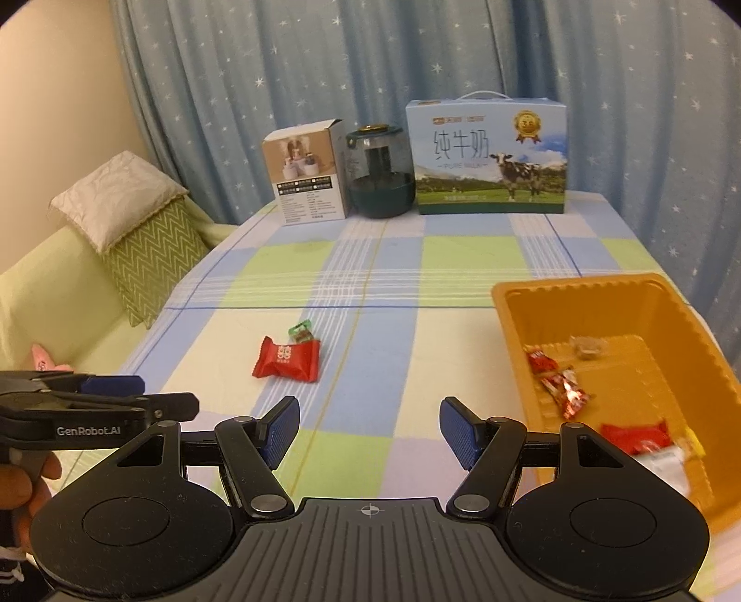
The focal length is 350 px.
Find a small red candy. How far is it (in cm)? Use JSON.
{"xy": [297, 362], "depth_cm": 34.9}
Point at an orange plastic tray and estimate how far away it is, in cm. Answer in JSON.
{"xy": [660, 366], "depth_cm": 26.6}
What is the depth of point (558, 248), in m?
0.46
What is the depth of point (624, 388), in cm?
26.7
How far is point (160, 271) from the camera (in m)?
1.09
